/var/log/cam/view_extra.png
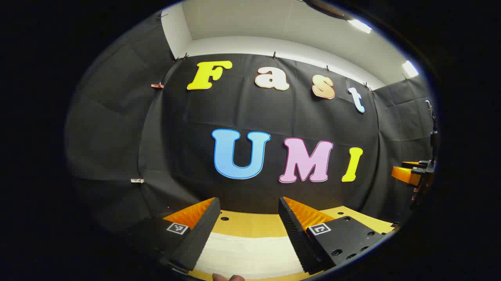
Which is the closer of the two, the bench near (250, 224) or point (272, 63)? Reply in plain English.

The bench near (250, 224) sits closer.

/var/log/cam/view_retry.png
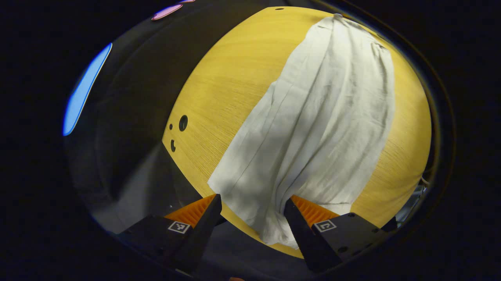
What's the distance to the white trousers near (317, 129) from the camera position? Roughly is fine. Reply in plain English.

The white trousers near (317, 129) sit about 153 millimetres away.

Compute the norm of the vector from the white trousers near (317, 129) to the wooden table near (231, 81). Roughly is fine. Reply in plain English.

I'd say 233 millimetres.

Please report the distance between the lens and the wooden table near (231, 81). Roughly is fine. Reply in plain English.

269 millimetres.

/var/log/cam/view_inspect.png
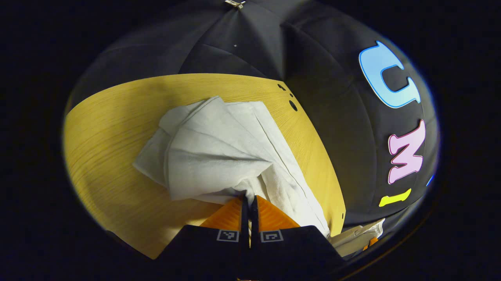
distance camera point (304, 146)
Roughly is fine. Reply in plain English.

Roughly 360 millimetres.

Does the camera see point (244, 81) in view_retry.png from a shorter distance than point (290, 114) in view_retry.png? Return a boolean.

False

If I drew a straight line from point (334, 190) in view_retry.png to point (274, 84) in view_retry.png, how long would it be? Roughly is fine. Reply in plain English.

~227 millimetres

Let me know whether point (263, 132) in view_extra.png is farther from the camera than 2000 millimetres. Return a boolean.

False

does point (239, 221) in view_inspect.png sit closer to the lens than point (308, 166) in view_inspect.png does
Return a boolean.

True

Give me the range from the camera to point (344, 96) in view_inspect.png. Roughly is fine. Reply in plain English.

Depth: 356 millimetres.

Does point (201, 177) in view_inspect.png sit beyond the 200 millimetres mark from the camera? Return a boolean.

False

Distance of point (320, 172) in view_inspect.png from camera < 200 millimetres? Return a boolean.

False

